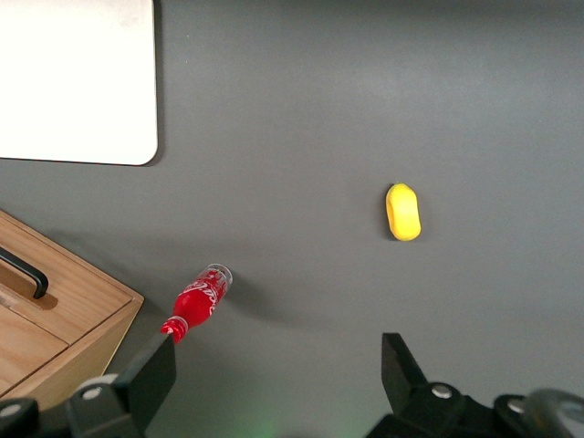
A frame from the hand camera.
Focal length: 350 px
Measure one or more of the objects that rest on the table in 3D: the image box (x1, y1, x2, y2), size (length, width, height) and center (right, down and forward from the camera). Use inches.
1. yellow toy: [386, 182, 421, 241]; [3.2, 1.6, 2.0]; [6.3, -0.5, 20.3] in

